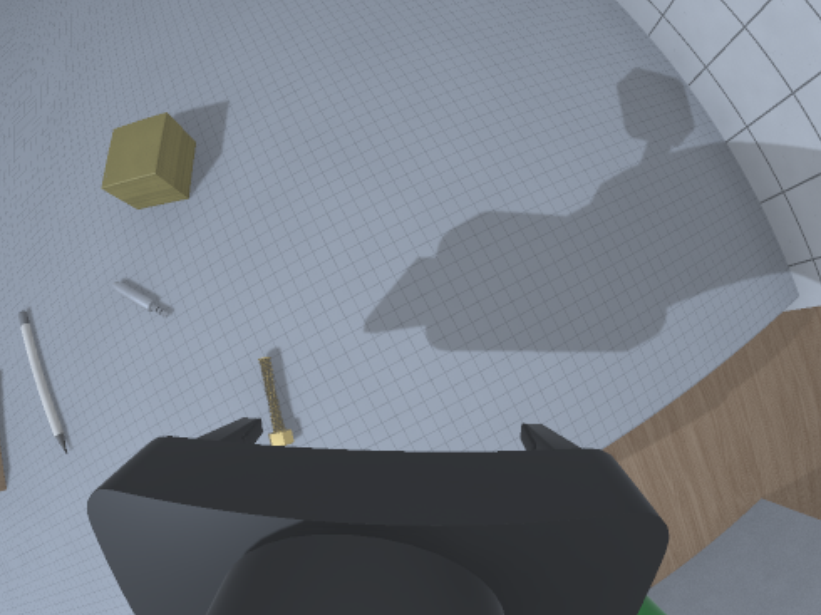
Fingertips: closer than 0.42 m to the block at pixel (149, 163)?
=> yep
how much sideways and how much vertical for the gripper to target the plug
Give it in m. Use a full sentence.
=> Pointing the fingers straight at the plug calls for a shift of 0.165 m to the left and 0.042 m up.
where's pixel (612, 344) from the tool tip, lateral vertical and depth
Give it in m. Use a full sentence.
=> Getting the fingertips onto pixel (612, 344) requires moving 0.126 m to the right, 0.013 m up and 0.082 m forward.
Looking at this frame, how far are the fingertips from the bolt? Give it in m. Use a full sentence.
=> The gap between the jaw tips and the bolt is about 0.093 m.
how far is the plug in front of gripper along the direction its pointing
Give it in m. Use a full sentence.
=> Along where the gripper points, the separation between its tips and the plug is 0.079 m.
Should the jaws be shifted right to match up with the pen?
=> nope
